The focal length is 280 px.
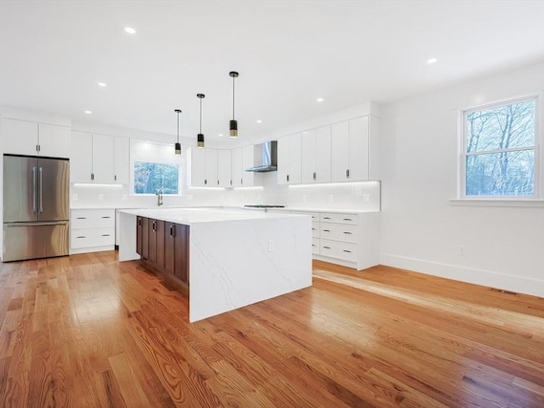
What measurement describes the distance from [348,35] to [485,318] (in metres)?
2.91

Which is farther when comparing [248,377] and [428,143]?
[428,143]

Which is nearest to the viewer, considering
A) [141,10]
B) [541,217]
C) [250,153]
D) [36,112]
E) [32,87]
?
[141,10]

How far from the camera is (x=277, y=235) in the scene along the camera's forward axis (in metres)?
3.07

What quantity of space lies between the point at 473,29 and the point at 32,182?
21.7ft

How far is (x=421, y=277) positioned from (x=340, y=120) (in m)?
2.80

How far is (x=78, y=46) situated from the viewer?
2819 millimetres

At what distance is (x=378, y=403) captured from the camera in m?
1.49

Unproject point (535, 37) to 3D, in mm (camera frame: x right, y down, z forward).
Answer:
(2533, -1596, 2670)

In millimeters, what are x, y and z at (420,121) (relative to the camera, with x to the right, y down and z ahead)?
(2225, -1233, 4179)

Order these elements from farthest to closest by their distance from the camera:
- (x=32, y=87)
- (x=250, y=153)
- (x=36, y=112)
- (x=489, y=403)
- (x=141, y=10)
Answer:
1. (x=250, y=153)
2. (x=36, y=112)
3. (x=32, y=87)
4. (x=141, y=10)
5. (x=489, y=403)

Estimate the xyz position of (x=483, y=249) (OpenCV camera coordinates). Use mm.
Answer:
(2711, 589, 3570)

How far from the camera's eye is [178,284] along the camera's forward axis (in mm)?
3524

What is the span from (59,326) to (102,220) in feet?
12.2

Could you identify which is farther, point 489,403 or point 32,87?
point 32,87

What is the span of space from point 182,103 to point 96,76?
1.25 metres

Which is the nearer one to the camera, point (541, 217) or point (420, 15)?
point (420, 15)

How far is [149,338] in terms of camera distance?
85.2 inches

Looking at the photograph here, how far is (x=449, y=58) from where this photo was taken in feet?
10.1

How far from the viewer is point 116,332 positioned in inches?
88.5

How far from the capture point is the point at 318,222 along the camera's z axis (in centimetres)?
485

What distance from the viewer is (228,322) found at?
2.46m

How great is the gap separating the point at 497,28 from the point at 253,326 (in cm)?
344
